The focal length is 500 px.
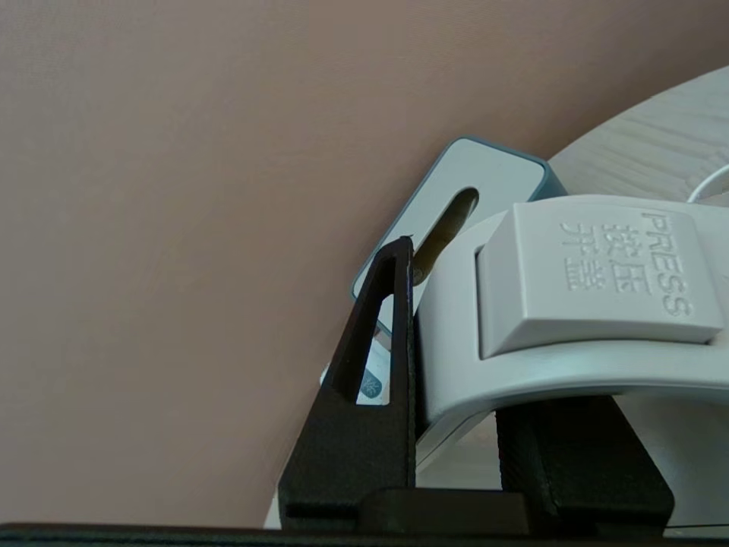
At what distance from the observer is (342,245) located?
1.572ft

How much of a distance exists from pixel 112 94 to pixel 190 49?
5.9cm

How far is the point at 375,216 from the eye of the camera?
1.561 ft

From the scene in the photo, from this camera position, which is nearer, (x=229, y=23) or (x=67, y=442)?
(x=229, y=23)

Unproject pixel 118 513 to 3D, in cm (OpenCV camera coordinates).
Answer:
(-26.8, 26.4, 56.1)

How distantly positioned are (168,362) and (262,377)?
9.7 cm

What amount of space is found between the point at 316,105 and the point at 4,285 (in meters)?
0.265

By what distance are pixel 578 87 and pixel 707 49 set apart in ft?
0.601

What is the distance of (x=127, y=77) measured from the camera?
33.9cm

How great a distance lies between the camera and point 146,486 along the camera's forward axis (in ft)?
1.823

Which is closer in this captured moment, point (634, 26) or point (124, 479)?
point (634, 26)

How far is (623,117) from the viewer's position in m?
0.456

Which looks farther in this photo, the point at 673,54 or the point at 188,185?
the point at 673,54

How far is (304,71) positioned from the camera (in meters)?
0.379

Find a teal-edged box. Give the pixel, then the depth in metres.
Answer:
(474, 183), 0.421 metres

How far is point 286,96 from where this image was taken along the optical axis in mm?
383

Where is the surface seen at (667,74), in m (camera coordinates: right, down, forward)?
(0.336, -0.221, 0.520)

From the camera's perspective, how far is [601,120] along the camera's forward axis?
520mm
